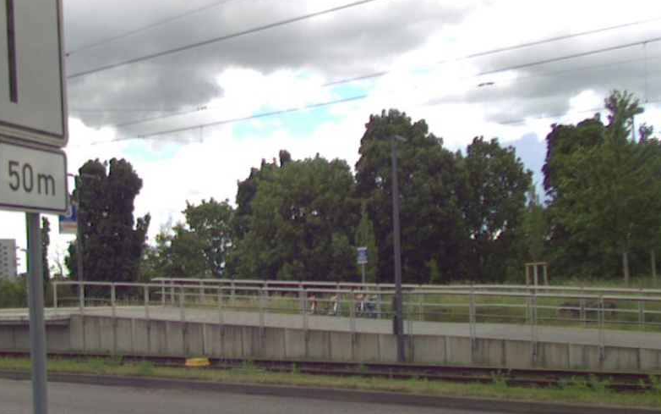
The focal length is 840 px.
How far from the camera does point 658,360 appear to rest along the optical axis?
53.0 feet

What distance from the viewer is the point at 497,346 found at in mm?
17461

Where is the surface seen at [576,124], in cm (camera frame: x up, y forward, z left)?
(406, 4770, -1261)

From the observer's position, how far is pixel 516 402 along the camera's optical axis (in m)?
10.4

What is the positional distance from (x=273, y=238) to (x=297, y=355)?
2808 cm

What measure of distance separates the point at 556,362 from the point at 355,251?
23.1m

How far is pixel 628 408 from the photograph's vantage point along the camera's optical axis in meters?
9.81

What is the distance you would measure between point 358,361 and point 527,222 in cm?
2639

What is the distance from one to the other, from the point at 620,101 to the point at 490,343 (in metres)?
18.5

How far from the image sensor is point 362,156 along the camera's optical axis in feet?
153

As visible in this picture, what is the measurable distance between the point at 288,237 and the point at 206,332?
23147 millimetres

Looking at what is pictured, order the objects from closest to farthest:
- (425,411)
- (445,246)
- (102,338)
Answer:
(425,411), (102,338), (445,246)

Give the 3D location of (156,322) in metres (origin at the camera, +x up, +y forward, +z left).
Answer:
(-2.89, 21.48, 4.52)

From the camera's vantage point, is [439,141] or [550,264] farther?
[439,141]

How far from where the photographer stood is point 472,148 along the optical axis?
1898 inches

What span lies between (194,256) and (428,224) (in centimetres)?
1191

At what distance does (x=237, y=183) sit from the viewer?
170 feet

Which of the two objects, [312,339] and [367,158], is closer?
[312,339]

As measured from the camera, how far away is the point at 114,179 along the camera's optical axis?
56017 mm

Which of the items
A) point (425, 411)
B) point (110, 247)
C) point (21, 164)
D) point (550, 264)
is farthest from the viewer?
point (110, 247)

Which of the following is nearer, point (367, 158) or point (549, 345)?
point (549, 345)

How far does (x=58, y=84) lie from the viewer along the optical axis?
4.17 meters

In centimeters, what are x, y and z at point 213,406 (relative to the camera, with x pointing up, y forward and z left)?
(-257, 1100, 155)
